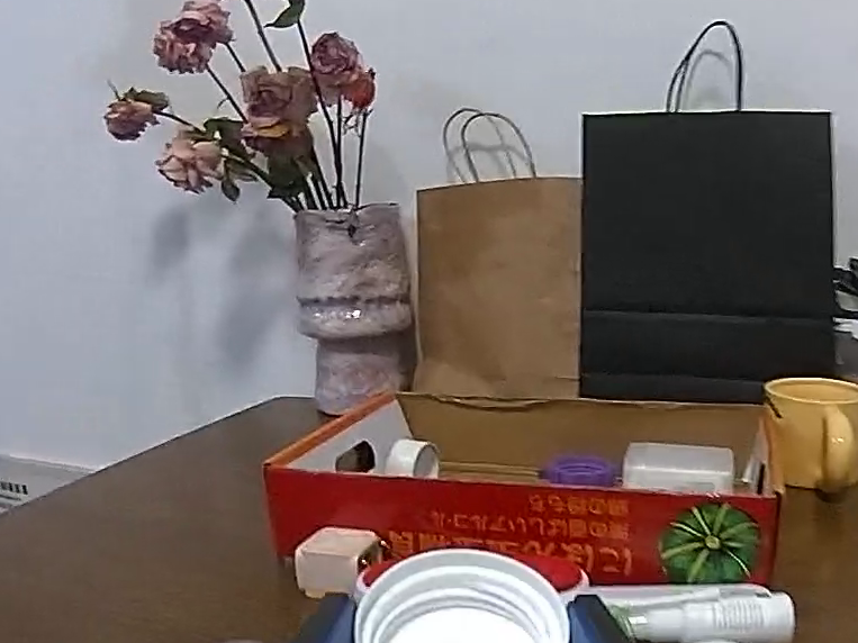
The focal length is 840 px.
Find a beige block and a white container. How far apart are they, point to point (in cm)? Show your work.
Beige block: pixel (332, 558), depth ≈ 49.6 cm
White container: pixel (676, 464), depth ≈ 61.7 cm
Gap across the image ≈ 24.4 cm
Depth gap = 61.7 - 49.6 = 12.1 cm
Total distance = √(gap across the image² + depth gap²) = √(24.4² + 12.1²) = 27.2 cm
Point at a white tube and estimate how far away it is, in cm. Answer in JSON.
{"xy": [706, 614], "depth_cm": 41.4}
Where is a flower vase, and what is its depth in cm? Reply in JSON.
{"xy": [349, 307], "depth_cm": 91.9}
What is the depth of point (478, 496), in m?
0.498
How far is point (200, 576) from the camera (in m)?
0.545
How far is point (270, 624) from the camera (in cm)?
47.6
